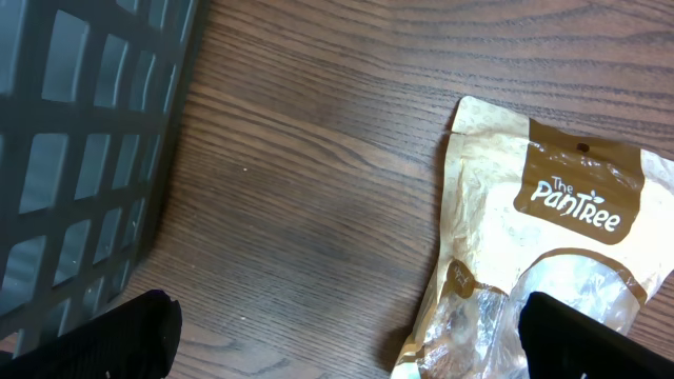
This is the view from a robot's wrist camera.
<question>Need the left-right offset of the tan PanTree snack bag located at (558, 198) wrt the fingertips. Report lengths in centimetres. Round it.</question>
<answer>13 to the right</answer>
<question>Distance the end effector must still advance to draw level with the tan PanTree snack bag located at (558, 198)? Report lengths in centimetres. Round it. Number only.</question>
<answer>10</answer>
